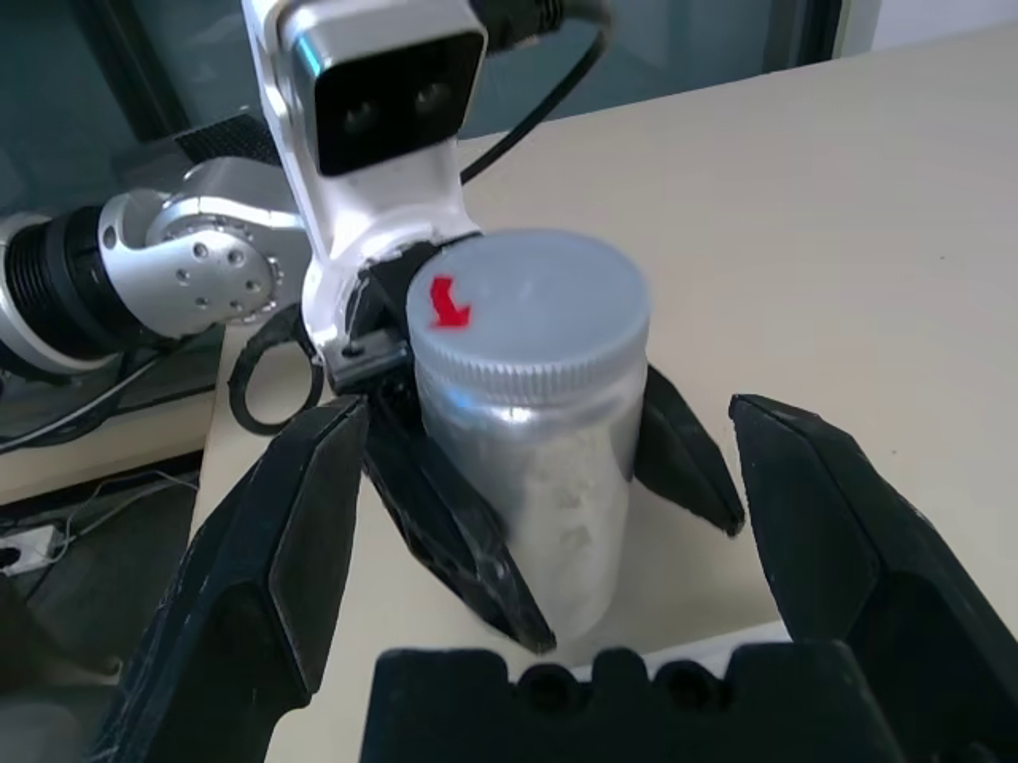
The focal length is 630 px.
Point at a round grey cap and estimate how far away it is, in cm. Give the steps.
Position in the image: (520, 317)
Endpoints: (407, 317), (648, 317)
Size in the image = 648 − 407 = 241 px
Actual size ≈ 4.9 cm
Depth = focal length × actual size / size in the image = 630 × 4.9 / 241 = 12.8 cm
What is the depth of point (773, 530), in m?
0.10
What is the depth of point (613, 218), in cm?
53.2
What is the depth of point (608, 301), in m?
0.13
